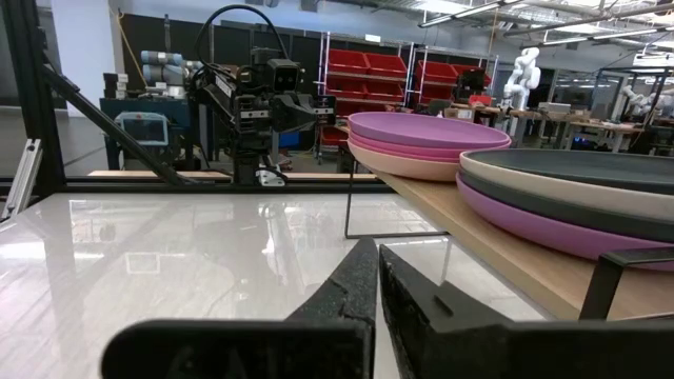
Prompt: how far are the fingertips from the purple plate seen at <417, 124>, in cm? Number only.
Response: 38.3

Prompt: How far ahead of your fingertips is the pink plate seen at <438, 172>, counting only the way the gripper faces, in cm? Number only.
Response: 22.1

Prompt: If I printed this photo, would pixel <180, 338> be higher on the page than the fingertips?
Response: no

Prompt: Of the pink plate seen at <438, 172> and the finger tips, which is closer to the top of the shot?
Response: the pink plate seen at <438, 172>

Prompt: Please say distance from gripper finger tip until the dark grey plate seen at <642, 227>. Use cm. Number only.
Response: 14.4

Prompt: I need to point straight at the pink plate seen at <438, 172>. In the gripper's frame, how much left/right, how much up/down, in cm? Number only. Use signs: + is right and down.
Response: 8.7, 4.3

